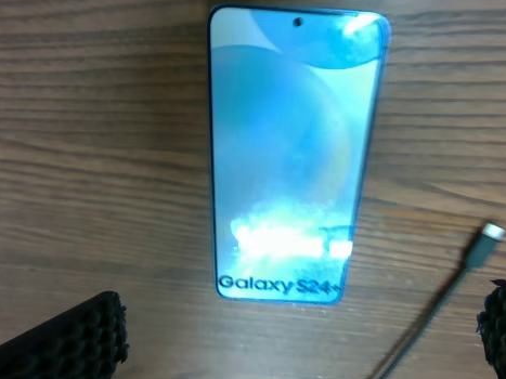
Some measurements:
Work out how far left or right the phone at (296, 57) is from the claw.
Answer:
right 0.2cm
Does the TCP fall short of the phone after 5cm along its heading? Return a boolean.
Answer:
true
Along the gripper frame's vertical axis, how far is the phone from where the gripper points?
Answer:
up 5.6cm
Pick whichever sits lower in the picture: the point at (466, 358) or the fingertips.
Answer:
the point at (466, 358)
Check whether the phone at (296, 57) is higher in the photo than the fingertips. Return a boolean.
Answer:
true
